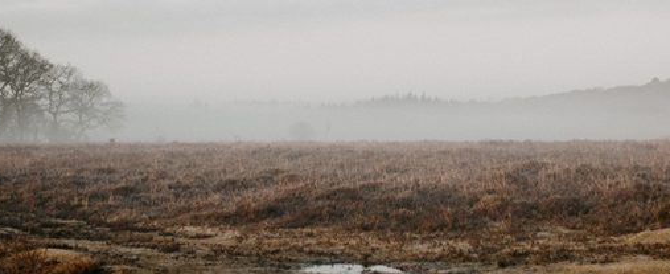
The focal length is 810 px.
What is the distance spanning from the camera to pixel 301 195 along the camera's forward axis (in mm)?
28679

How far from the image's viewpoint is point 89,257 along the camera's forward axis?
16.9m

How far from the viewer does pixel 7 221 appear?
25605 mm

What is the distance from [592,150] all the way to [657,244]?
113 feet

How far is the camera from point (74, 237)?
71.6 ft

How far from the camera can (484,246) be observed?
62.5ft

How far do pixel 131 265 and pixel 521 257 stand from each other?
27.1ft

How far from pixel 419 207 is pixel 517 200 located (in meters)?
3.16

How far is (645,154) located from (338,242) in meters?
29.8

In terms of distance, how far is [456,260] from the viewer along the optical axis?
17.7 m

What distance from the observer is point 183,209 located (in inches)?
1111

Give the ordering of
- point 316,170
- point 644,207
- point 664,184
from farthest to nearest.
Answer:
point 316,170, point 664,184, point 644,207

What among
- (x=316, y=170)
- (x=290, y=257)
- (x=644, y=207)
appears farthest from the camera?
(x=316, y=170)

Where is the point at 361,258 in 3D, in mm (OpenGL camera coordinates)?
(618, -2791, -18390)

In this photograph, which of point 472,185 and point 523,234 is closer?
point 523,234

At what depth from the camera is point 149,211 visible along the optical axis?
92.9 ft

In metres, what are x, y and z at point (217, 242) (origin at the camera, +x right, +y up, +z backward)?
(-2.98, -2.71, -20.77)

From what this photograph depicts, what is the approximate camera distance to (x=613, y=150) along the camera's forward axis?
5054cm

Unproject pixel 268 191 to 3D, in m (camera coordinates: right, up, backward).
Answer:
(-2.45, -2.05, -30.49)

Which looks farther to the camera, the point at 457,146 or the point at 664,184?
the point at 457,146

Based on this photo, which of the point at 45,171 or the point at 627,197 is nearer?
the point at 627,197

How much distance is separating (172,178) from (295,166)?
23.4 ft

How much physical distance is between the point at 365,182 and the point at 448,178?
337 cm
